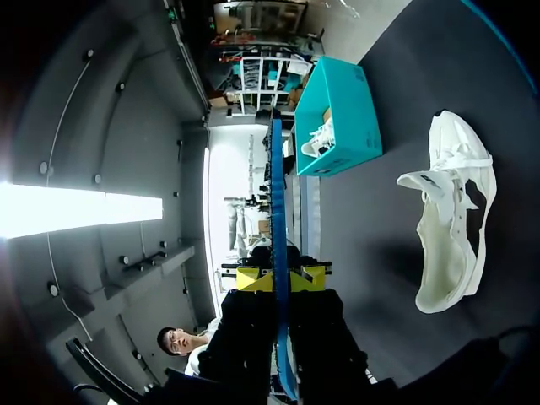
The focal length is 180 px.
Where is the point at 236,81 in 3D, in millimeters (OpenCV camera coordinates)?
(-960, -2597, 2879)

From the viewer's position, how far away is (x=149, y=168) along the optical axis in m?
2.936

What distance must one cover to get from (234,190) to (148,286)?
326.3cm

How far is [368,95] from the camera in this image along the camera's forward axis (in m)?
0.376

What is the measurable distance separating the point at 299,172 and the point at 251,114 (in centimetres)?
473.7

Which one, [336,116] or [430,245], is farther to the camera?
[336,116]

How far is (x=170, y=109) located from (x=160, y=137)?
35.98 inches

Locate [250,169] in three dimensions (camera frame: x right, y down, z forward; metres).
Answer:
(-0.773, -0.899, 4.016)

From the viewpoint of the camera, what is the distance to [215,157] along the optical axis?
4638 millimetres

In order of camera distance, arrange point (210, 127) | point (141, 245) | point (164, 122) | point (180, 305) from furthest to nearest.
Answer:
point (210, 127) → point (180, 305) → point (164, 122) → point (141, 245)

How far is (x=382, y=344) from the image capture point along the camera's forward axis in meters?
0.319

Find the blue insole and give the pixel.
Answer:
(278,194)

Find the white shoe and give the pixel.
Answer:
(451,219)

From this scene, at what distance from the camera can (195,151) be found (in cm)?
449.4

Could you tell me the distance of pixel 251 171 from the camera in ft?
13.158

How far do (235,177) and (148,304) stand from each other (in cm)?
384.3

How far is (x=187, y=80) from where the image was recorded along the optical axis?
2845 millimetres

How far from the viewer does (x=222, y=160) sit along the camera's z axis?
464.6 cm

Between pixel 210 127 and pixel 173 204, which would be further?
pixel 210 127
